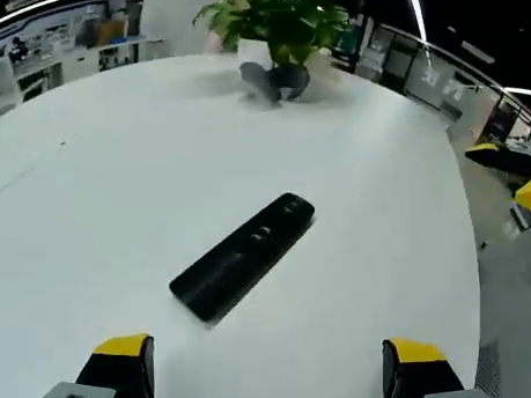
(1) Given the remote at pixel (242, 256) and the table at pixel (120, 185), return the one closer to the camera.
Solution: remote
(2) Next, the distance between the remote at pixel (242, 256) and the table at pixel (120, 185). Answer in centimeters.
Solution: 16.2
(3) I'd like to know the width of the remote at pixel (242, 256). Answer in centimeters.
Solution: 4.2
